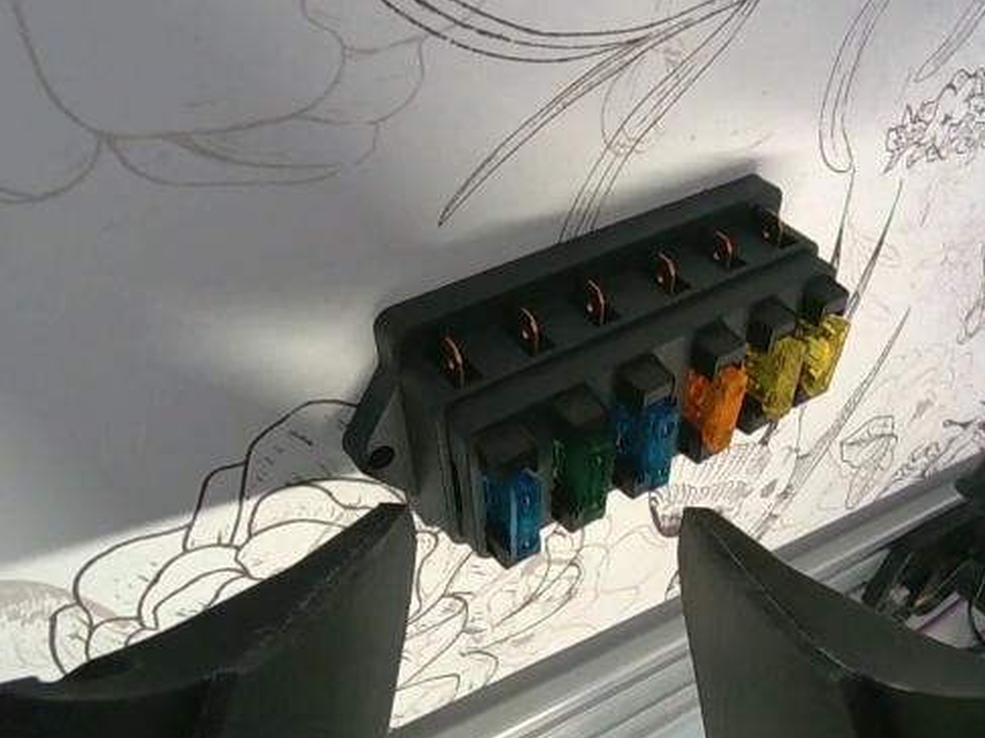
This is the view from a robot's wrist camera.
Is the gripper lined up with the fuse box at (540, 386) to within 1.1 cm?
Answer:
Nope
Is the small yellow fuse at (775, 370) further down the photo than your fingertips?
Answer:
Nope
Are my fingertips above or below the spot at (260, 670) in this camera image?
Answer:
Above
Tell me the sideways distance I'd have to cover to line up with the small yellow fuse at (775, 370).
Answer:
Right by 5.1 cm
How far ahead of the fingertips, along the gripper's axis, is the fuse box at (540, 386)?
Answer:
1.0 cm
